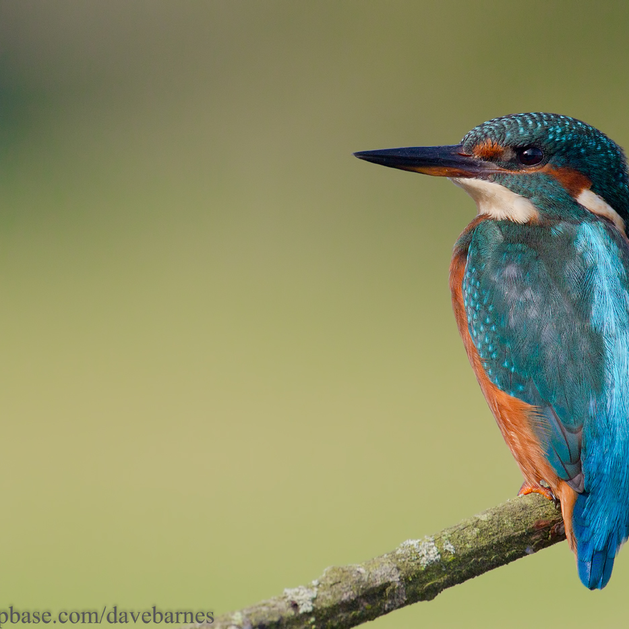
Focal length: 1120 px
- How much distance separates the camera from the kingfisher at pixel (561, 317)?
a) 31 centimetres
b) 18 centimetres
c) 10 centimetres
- a
